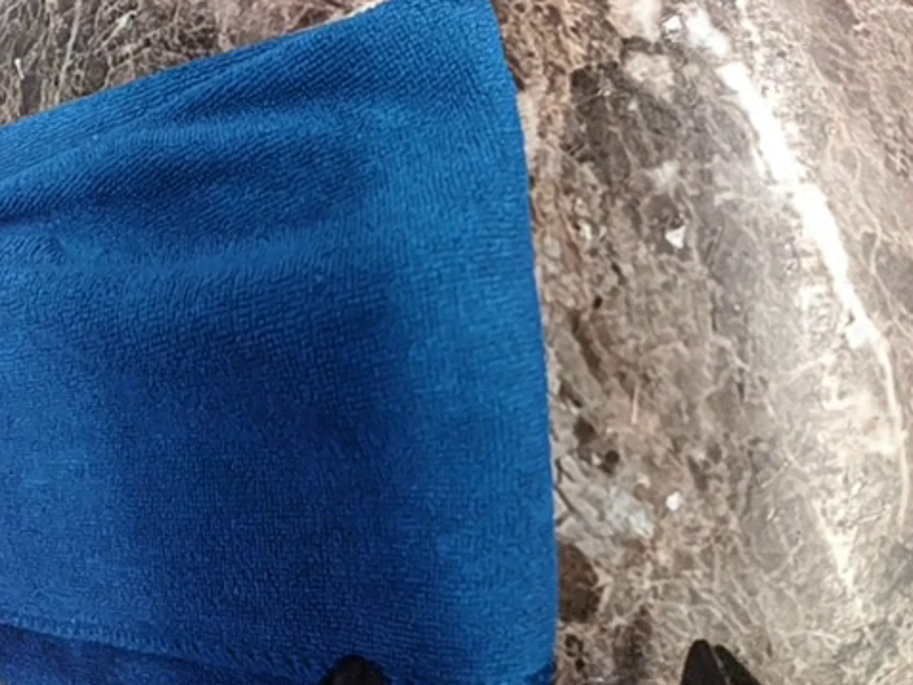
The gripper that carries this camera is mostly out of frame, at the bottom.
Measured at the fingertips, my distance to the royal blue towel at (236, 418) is 71 millimeters.
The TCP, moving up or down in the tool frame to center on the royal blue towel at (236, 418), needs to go 27 millimeters up.
